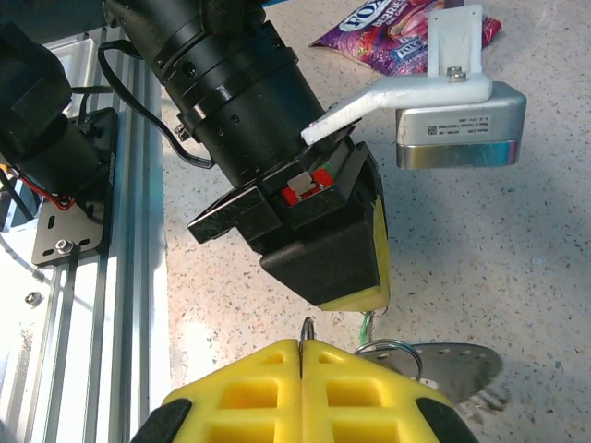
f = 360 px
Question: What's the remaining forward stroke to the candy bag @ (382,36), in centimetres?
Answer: About 36.7 centimetres

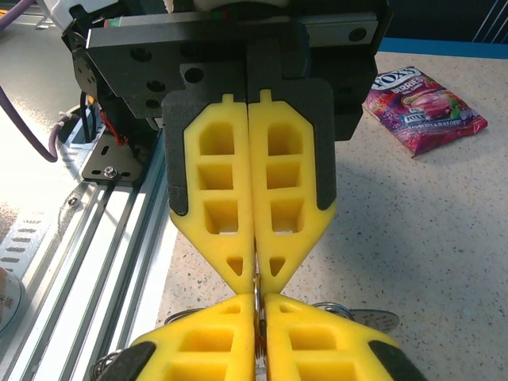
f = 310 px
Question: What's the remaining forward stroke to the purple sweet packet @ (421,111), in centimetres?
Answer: About 34.6 centimetres

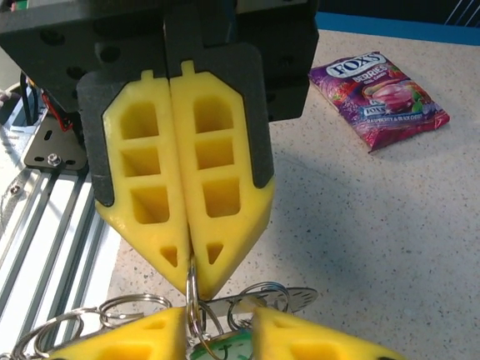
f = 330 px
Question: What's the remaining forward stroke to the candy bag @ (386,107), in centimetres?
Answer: About 34.7 centimetres

